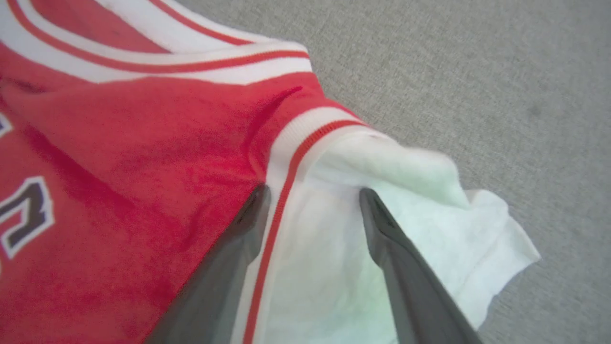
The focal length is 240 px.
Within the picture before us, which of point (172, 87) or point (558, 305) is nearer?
point (172, 87)

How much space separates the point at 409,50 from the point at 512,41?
0.219 feet

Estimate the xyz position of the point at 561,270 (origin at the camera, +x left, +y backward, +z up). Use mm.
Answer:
(-126, -111, -49)

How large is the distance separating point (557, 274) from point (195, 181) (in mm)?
175

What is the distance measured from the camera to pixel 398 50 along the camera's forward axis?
0.11m

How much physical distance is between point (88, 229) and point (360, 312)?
11.1cm

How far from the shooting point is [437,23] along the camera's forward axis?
12.0 cm

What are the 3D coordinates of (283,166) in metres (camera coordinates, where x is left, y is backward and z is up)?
(0.009, -0.094, 0.002)

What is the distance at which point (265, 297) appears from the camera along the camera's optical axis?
9.3 cm

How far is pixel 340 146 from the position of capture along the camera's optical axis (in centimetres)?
8.7

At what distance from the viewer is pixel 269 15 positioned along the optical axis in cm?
10.7

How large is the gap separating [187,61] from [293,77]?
43mm

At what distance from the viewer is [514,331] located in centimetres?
10.5

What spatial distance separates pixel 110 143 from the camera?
82 mm

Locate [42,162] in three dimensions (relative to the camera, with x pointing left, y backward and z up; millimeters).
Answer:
(96, -81, 3)

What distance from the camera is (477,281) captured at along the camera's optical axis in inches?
4.12

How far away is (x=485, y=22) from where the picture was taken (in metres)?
0.12

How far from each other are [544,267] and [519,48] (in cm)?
11.6

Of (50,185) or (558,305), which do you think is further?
(558,305)

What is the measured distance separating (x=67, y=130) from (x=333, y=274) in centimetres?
11.1
